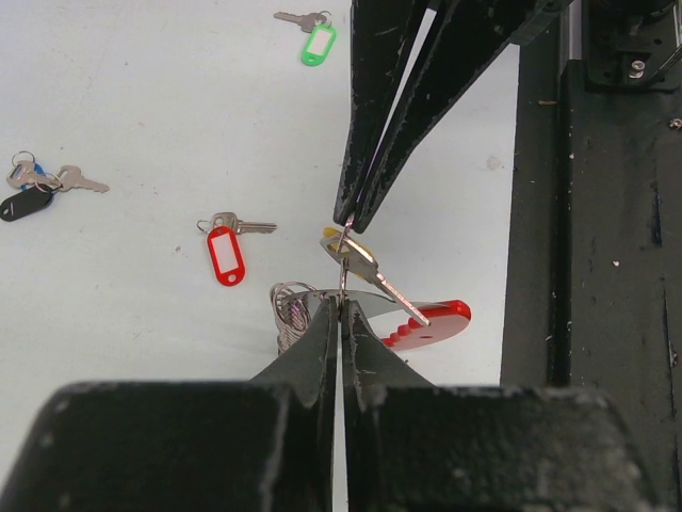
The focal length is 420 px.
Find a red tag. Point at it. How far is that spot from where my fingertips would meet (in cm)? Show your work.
Where the fingertips would meet: pixel (339, 308), depth ~ 14.9 cm
Red tag: pixel (224, 245), depth ~ 31.7 cm
Ahead = object depth - fingertip depth = 31.7 - 14.9 = 16.8 cm
Right of the fingertips ~ -9.0 cm
Down from the fingertips ~ -2.8 cm
Total distance = sqrt(ahead**2 + right**2 + down**2) = sqrt(16.8**2 + (-9.0)**2 + (-2.8)**2) = 19.3 cm
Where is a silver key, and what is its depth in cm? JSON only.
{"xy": [69, 175], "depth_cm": 35.8}
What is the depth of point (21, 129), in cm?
38.2
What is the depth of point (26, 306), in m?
0.32
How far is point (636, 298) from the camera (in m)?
0.28
